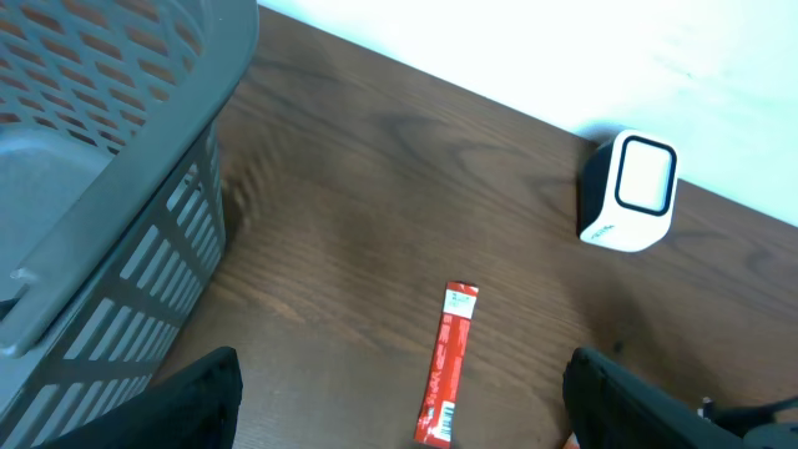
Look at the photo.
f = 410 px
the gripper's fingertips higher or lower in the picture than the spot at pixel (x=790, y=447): higher
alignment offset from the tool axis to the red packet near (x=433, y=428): right 3.0 cm, down 26.5 cm
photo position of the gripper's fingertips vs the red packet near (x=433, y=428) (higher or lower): higher
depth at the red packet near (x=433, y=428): 37.8 cm
